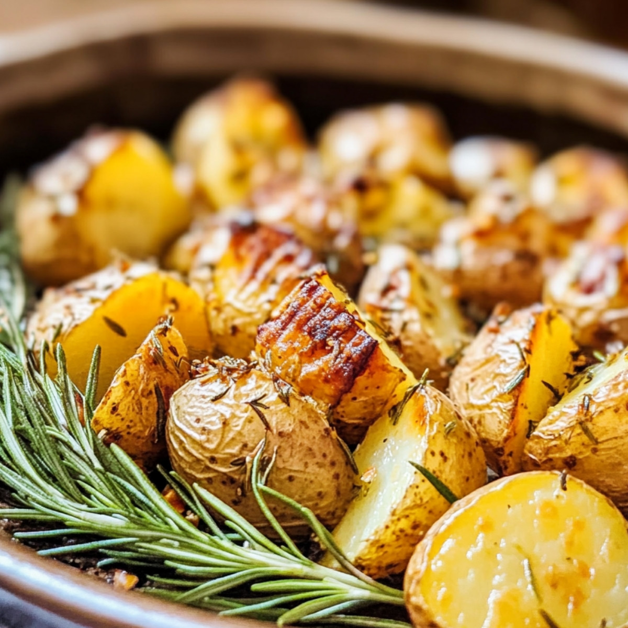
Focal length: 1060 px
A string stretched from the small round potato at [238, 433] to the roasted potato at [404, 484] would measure 36 mm.
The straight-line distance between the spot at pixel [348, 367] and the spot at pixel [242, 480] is 32 mm.
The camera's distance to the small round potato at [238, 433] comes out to 216 mm.
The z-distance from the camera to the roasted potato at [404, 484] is 219 mm.
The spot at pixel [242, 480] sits 217 mm from the camera.
